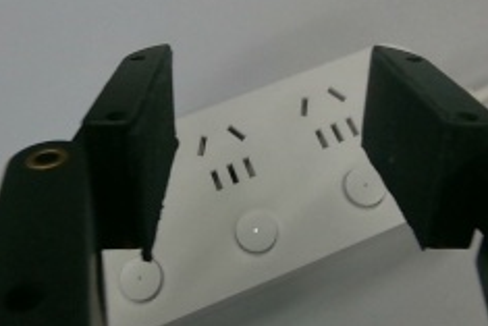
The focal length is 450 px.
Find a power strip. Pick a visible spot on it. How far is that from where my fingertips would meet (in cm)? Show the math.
Where the fingertips would meet: pixel (258, 82), depth ≈ 10.8 cm
Power strip: pixel (277, 198), depth ≈ 16.4 cm
Ahead = object depth - fingertip depth = 16.4 - 10.8 = 5.6 cm
Right of the fingertips ≈ 0.9 cm
Down from the fingertips ≈ 4.0 cm
Total distance = sqrt(ahead^2 + right^2 + down^2) = sqrt(5.6^2 + 0.9^2 + 4.0^2) = 6.9 cm
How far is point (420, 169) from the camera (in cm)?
8.7
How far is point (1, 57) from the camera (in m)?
0.232
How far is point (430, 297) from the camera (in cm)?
17.5
